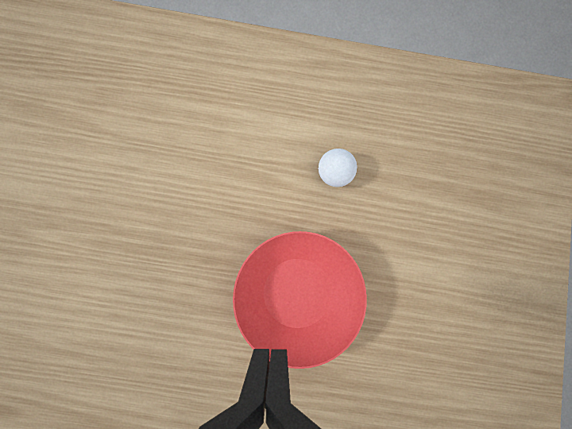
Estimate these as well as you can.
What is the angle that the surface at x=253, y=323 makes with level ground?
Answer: 51 degrees
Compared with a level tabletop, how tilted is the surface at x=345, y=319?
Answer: 51 degrees
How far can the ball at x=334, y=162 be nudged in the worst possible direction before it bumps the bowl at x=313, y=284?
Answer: 5.7 centimetres
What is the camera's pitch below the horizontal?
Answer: 84 degrees
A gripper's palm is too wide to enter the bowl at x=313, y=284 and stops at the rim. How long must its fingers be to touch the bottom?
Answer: 3.4 centimetres
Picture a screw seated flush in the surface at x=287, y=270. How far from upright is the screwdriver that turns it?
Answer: 0 degrees
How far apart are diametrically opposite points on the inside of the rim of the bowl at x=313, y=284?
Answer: 12.2 centimetres
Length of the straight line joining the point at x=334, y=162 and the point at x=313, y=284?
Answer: 12.7 centimetres
